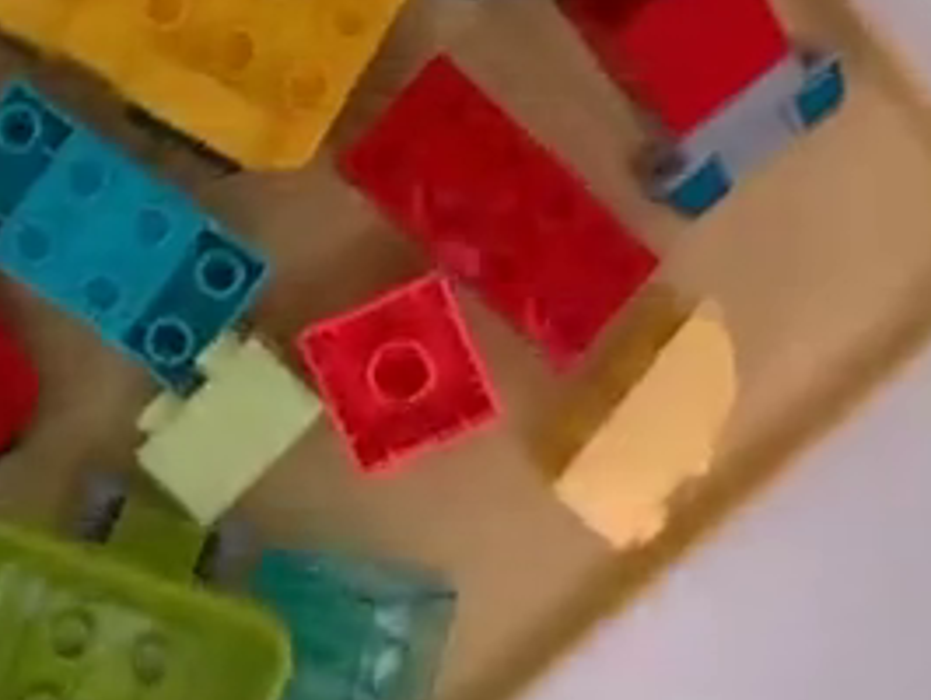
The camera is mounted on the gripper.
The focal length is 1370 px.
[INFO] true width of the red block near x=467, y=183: 3.2 centimetres
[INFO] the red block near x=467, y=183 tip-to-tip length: 6.2 centimetres
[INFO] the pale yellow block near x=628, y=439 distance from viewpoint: 27.1 centimetres
